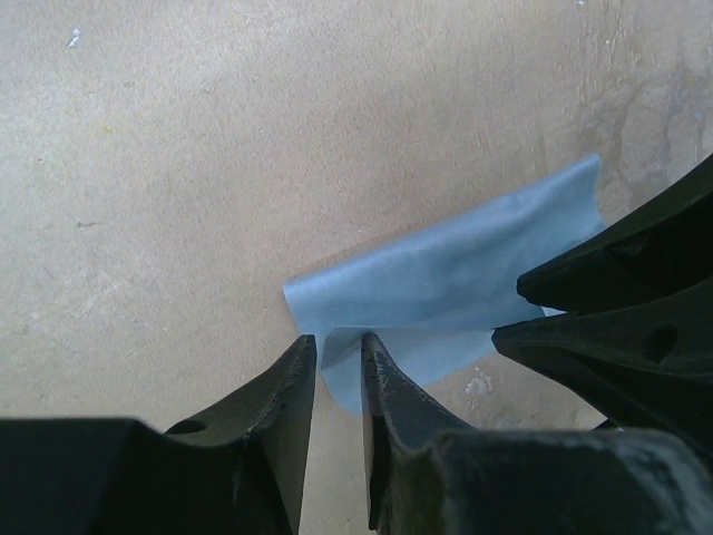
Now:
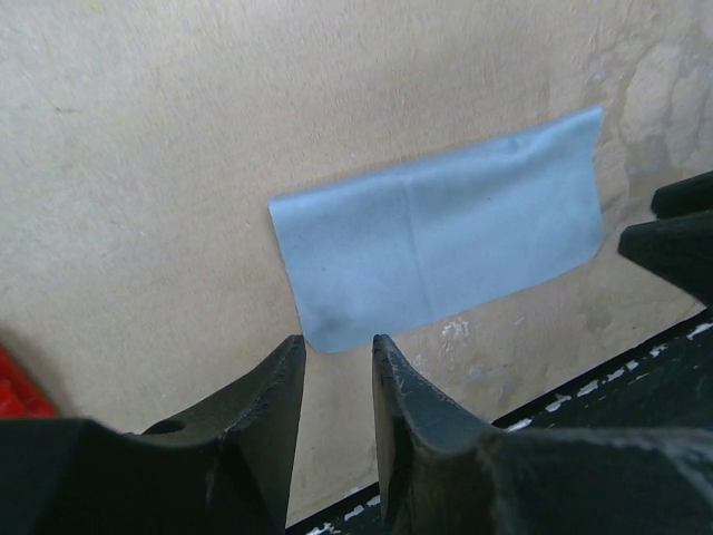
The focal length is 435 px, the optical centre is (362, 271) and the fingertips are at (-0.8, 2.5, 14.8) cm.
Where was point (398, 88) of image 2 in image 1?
[396, 162]
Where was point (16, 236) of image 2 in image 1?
[48, 346]
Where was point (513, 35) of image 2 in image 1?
[502, 97]
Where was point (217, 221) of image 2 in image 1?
[235, 309]
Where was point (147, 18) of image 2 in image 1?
[155, 131]
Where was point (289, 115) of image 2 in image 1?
[294, 201]
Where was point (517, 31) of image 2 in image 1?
[506, 93]
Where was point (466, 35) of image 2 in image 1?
[457, 103]
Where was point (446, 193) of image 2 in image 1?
[454, 258]
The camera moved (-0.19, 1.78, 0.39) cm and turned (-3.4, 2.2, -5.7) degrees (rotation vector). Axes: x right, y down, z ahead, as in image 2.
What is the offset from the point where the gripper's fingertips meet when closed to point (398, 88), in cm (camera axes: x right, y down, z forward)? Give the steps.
Match in image 1: (396, 162)
Lens distortion: small
Corrected for the turn = (396, 162) rotated by (3.4, -2.2, 5.7) degrees = (392, 138)
Parallax in y = 138 - 88 = 50 px
Pixels from centre = 138 - 271 = -133 px
Depth = (focal length · move down - pixels from centre · move ahead) / parallax = (435 · 1.78 - (-133) · 0.39) / 50 = (774.3 - (-51.87)) / 50 = 826.17 / 50 = 16.5 cm
Right of the camera = (x - centre x) · depth / focal length = (398 - 362) · 16.5 / 435 = 1.4 cm
Down from the camera = (y - centre y) · depth / focal length = (88 - 271) · 16.5 / 435 = -6.9 cm
Offset = (right, down, depth) - fingertips = (1.4, -6.9, 16.5) - (-0.8, 2.5, 14.8) = (2.2, -9.4, 1.7) cm
Would closing now pinch that exact spot? no
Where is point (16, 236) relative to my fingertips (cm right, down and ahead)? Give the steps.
Match in image 1: (48, 346)
Lens distortion: small
Corrected for the turn = (48, 346) rotated by (3.4, -2.2, 5.7) degrees = (19, 289)
Parallax in y = 289 - 236 = 53 px
Pixels from centre = 289 - 271 = 18 px
Depth = (focal length · move down - pixels from centre · move ahead) / parallax = (435 · 1.78 - 18 · 0.39) / 53 = (774.3 - 7.02) / 53 = 767.28 / 53 = 14.5 cm
Right of the camera ≈ -11.7 cm
Down from the camera ≈ -1.2 cm
Offset = (right, down, depth) - fingertips = (-11.7, -1.2, 14.5) - (-0.8, 2.5, 14.8) = (-10.9, -3.7, -0.3) cm
Would closing now pinch that exact spot? no
